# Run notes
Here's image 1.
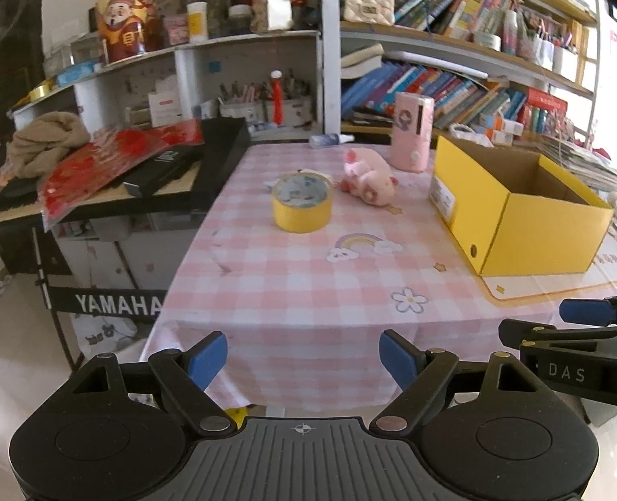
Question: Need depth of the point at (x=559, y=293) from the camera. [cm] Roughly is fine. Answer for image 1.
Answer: 30 cm

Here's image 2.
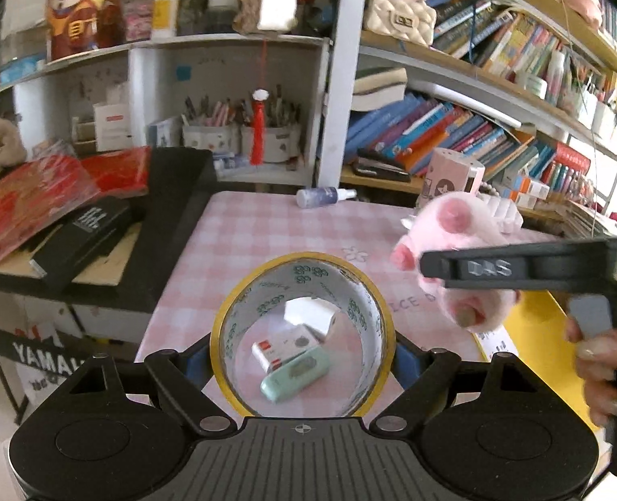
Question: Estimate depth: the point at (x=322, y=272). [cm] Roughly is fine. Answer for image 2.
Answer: 14 cm

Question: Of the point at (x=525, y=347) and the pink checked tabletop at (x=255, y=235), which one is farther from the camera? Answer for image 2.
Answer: the pink checked tabletop at (x=255, y=235)

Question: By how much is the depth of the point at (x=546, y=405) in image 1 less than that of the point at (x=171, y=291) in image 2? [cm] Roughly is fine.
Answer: 27 cm

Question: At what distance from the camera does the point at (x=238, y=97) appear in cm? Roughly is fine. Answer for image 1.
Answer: 84 cm

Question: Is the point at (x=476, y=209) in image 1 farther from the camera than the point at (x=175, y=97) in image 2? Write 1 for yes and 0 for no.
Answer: 0

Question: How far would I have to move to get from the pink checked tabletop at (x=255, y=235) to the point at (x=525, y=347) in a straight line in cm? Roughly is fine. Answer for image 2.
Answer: 38 cm

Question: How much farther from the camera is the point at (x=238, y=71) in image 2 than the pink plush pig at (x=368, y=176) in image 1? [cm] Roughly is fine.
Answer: 23 cm

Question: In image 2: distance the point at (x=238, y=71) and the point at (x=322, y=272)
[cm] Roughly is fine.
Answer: 73 cm

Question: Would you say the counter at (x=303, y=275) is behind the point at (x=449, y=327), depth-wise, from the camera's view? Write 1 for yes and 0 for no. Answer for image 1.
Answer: 1

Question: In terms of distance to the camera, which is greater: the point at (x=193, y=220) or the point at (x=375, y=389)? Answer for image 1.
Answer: the point at (x=193, y=220)

